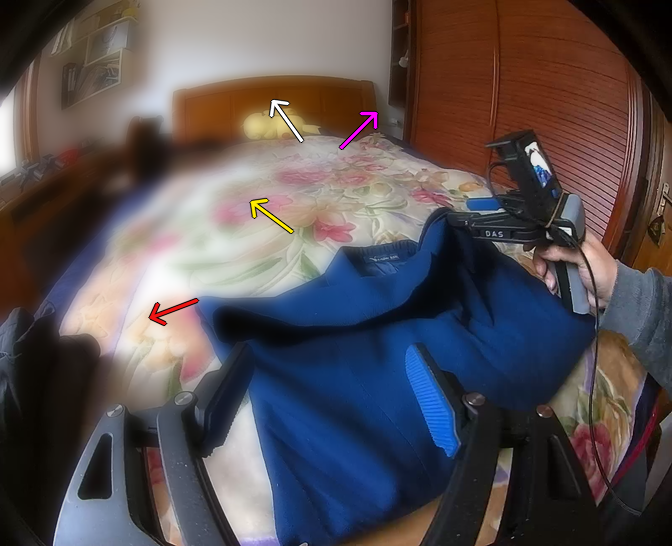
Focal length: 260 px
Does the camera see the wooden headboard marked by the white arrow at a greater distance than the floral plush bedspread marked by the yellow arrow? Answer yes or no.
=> Yes.
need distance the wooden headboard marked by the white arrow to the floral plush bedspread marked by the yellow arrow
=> approx 118 cm
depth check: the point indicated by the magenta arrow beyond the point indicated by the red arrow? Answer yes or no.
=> Yes.
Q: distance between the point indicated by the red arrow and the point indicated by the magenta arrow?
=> It comes to 185 cm.
